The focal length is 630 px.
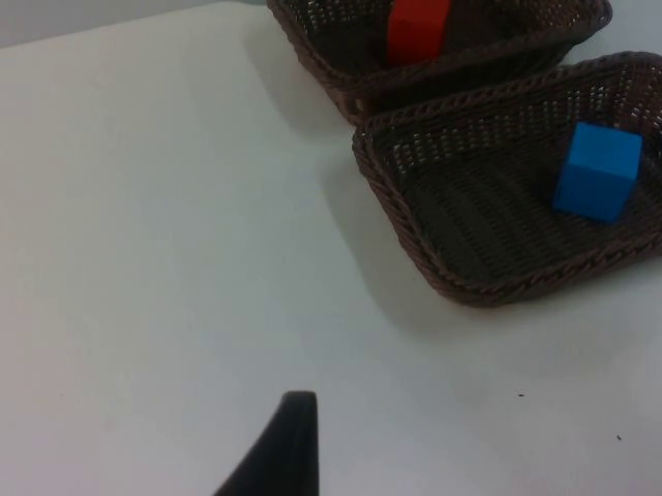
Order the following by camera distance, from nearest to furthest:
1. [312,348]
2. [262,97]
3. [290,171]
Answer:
[312,348] → [290,171] → [262,97]

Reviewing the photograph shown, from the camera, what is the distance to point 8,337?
1.488 feet

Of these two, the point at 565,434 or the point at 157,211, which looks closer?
the point at 565,434

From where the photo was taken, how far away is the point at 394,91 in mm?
533

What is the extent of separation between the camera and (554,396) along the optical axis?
422mm

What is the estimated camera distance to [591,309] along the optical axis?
0.46 meters

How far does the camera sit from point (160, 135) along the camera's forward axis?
1.924 feet

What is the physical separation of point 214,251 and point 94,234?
0.328ft

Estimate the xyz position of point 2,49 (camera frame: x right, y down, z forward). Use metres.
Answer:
(-0.349, -0.221, 0.671)

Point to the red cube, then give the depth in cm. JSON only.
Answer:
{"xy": [417, 28], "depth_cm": 57.9}

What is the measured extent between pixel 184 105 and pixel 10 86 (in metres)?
0.18

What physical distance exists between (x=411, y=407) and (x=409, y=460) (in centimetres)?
3.5

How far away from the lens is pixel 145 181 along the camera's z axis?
0.55m

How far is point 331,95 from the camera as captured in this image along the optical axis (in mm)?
581

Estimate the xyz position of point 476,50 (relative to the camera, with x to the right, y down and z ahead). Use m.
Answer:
(0.121, -0.181, 0.550)

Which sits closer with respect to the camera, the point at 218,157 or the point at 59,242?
the point at 59,242

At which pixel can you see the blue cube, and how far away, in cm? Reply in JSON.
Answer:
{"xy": [597, 172], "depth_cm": 46.6}

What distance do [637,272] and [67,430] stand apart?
419 millimetres

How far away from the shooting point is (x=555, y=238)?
1.610ft
